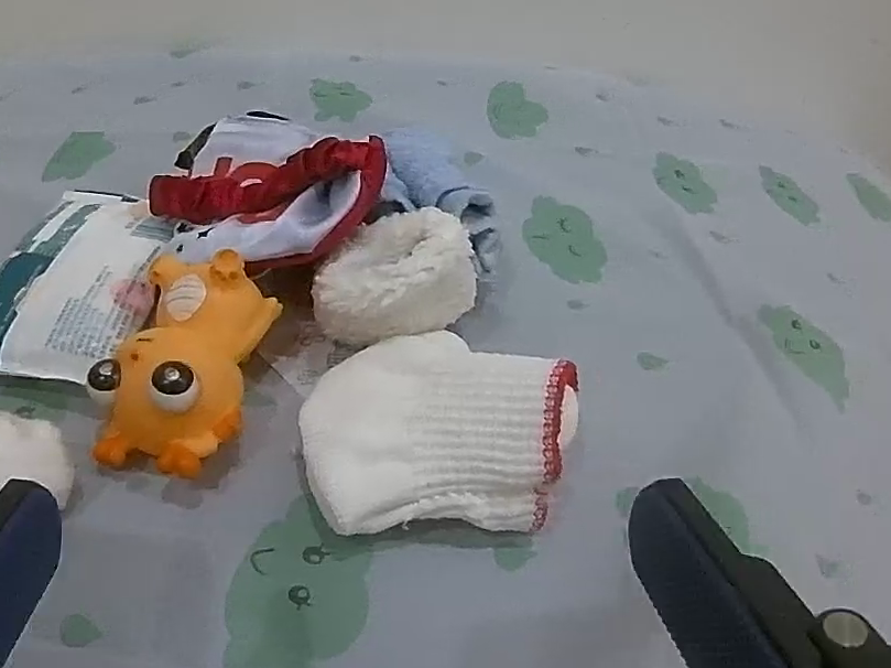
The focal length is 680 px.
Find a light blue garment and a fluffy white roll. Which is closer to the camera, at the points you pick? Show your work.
Light blue garment: at (426, 172), depth: about 28.6 cm
Fluffy white roll: at (394, 273), depth: about 23.8 cm
Compare the depths: 23.8 < 28.6
Closer: fluffy white roll
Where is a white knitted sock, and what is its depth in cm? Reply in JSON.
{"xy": [438, 439], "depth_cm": 20.3}
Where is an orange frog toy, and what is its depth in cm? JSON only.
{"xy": [185, 373], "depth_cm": 21.0}
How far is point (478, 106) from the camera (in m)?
0.45
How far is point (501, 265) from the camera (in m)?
0.32
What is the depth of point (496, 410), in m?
0.20
